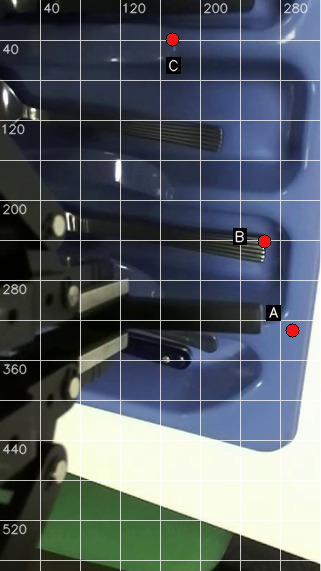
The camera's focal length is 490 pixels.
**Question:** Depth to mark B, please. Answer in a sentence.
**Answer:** Looking through the camera, mark B is about 25.4 centimetres away.

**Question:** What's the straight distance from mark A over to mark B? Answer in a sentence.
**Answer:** From mark A to mark B it is 4.7 centimetres.

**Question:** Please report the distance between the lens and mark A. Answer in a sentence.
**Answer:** In camera coordinates, mark A has a depth of 23.9 centimetres.

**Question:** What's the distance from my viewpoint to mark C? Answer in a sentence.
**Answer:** From where the picture was taken, mark C is about 20.0 centimetres away.

